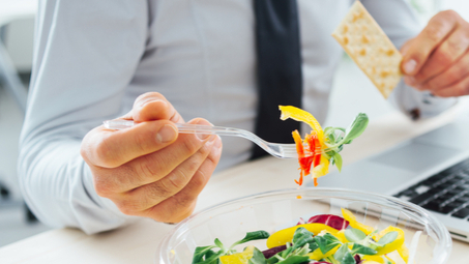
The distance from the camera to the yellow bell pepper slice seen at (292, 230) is 49.5cm.
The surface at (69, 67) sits 73.0cm from the camera.
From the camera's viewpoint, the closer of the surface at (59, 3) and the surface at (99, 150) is the surface at (99, 150).
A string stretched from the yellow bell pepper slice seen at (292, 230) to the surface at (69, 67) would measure 37.1cm.
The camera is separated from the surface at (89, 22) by 73.1cm.
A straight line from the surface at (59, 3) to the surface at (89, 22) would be 3.5cm long.
